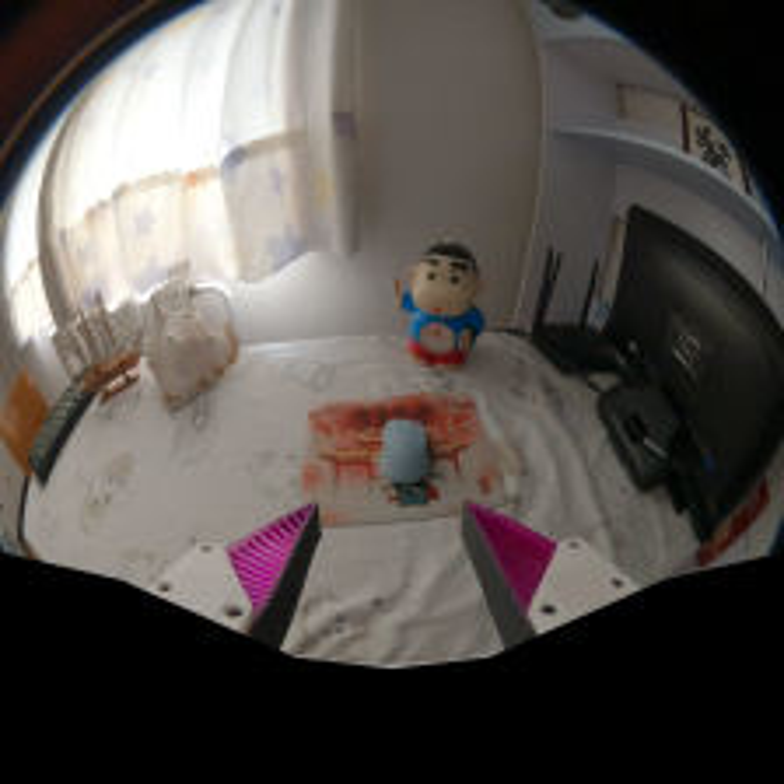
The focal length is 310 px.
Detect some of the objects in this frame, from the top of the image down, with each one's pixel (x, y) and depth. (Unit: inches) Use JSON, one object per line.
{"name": "cartoon boy figurine", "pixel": [446, 281], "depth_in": 17.1}
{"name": "white pitcher", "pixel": [187, 355], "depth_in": 17.3}
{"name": "light blue computer mouse", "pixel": [404, 456], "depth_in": 14.8}
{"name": "red mouse pad", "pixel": [341, 477], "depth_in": 15.2}

